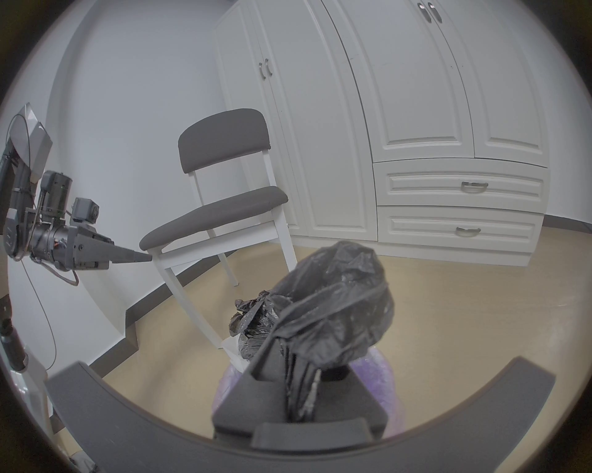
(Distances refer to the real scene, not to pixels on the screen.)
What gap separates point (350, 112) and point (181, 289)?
2.793 ft

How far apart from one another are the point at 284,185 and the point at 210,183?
573 millimetres

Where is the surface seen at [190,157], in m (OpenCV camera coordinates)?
(-0.434, -0.327, 0.543)

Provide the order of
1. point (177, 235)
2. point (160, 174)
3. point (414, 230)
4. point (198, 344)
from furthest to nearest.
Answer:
1. point (160, 174)
2. point (414, 230)
3. point (198, 344)
4. point (177, 235)

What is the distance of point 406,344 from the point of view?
345 mm

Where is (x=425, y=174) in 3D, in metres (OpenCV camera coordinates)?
(0.479, -0.231, 0.472)

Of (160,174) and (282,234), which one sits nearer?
(282,234)

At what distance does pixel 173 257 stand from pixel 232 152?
0.458 m

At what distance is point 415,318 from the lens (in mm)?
405

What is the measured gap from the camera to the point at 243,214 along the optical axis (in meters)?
0.302

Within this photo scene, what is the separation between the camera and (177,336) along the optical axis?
52.7cm

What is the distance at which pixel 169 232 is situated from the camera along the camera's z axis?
0.948 ft

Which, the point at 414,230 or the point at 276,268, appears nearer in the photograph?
the point at 414,230

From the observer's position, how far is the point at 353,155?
603 millimetres

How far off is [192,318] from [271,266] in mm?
544

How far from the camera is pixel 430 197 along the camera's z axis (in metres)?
0.495

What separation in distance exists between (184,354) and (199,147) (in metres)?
0.818

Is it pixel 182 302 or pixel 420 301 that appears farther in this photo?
pixel 420 301

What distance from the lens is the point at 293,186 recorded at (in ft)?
2.792

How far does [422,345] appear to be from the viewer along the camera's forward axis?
32.0cm

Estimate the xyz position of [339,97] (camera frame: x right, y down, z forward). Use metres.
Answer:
(0.176, -0.564, 0.508)

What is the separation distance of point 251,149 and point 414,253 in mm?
856

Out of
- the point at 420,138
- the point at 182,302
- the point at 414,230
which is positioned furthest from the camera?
the point at 414,230
